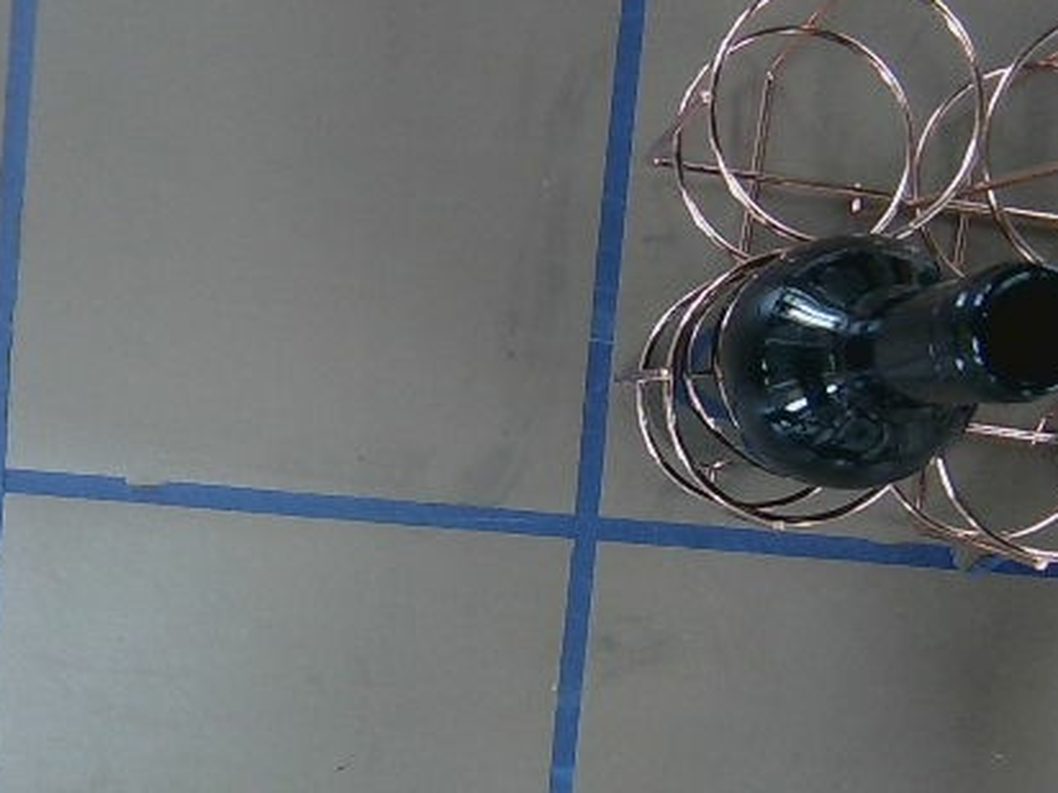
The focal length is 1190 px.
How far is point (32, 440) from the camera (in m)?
0.490
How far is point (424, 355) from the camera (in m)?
0.488
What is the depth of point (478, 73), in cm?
48.0
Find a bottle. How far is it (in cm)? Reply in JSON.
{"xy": [858, 358], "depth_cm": 30.1}
